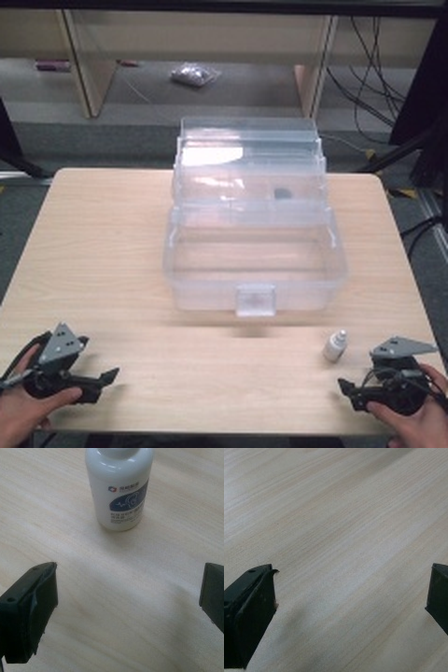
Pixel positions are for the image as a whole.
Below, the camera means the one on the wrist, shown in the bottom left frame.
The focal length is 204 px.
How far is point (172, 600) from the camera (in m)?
0.119
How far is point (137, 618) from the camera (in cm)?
11.7
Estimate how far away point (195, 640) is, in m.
0.112
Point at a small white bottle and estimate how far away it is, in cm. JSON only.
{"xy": [120, 487], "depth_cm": 9.1}
